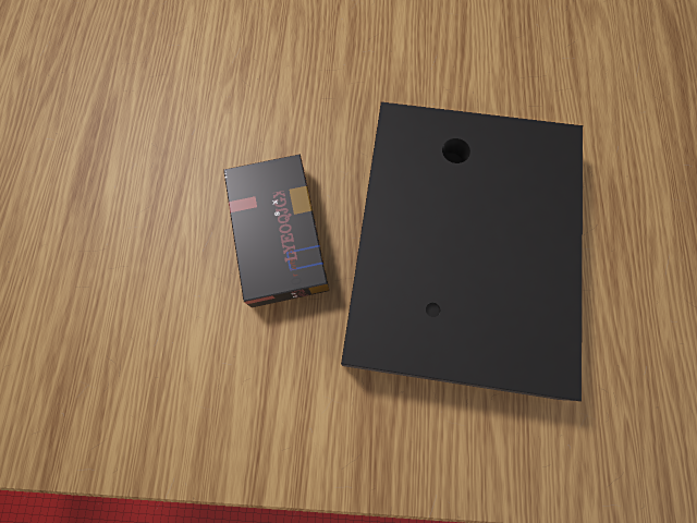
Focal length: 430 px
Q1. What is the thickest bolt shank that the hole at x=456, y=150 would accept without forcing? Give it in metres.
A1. 0.020

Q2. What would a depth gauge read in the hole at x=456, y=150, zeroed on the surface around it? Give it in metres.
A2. 0.020

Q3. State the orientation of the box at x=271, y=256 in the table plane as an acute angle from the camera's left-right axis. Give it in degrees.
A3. 78

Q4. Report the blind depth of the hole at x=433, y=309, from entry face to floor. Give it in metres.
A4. 0.003

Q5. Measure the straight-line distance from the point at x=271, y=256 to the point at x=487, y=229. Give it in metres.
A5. 0.145

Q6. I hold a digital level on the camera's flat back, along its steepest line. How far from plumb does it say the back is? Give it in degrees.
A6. 74

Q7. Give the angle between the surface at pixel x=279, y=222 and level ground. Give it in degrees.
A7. 0

